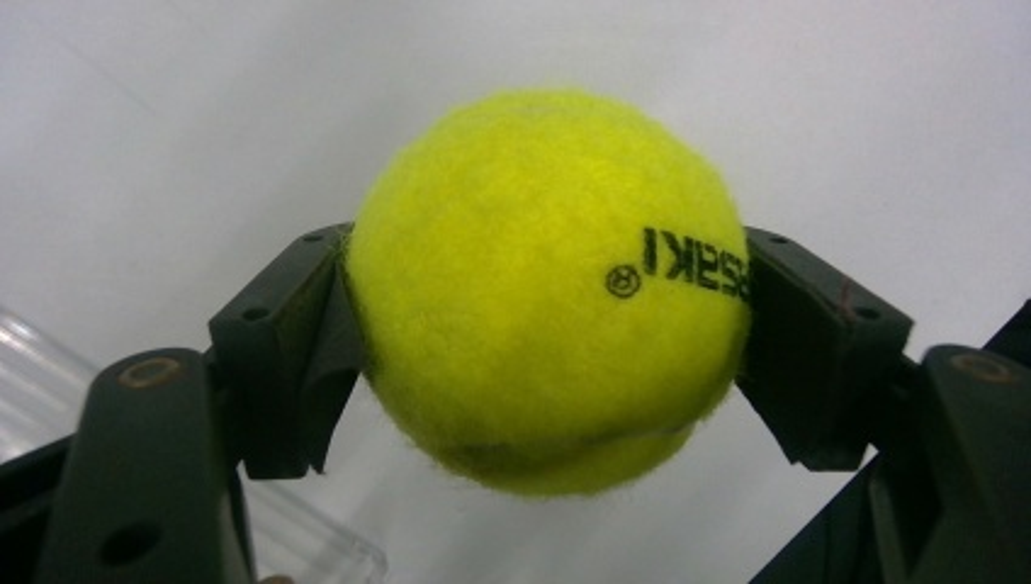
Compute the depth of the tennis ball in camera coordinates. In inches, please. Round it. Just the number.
3
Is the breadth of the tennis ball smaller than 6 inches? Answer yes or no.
yes
